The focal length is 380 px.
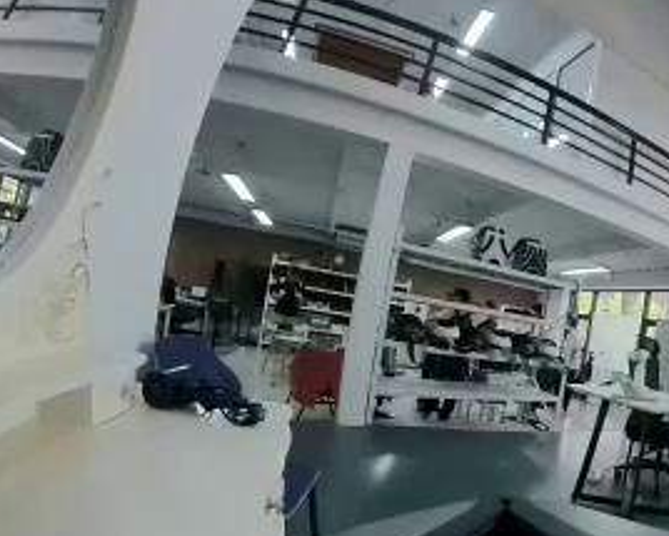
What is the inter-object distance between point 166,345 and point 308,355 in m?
2.454

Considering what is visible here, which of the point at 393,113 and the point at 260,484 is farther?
the point at 393,113

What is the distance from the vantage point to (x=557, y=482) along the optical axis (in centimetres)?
194.6

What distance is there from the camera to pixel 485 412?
3.576 metres

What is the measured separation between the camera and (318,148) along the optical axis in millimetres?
3805

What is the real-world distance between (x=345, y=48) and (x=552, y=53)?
2.875 metres

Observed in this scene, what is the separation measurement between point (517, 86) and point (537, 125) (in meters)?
0.478

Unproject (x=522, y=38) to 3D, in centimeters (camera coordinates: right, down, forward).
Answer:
(211.2, -306.4, 414.1)

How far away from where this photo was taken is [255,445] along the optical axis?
608 mm

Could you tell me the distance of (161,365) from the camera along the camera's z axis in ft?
3.579

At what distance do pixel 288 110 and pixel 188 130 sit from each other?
2.036 meters

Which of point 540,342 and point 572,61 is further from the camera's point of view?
point 572,61

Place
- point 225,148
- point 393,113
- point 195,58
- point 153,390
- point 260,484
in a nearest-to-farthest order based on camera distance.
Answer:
point 260,484 → point 153,390 → point 195,58 → point 393,113 → point 225,148

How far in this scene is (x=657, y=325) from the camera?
13.955 feet

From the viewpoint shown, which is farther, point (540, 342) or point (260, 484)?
point (540, 342)

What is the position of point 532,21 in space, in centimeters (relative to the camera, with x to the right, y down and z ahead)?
(217.1, -326.6, 399.0)

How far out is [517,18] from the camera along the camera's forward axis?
403.5 cm

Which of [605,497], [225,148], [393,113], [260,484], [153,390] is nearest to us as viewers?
[260,484]

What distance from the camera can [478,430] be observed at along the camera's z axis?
3.128m

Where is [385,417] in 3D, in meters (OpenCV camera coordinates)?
(0.407, 1.374, 3.345)

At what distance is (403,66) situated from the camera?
3.325m

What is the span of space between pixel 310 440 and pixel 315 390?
0.868 meters

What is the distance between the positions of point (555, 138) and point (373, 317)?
102.26 inches
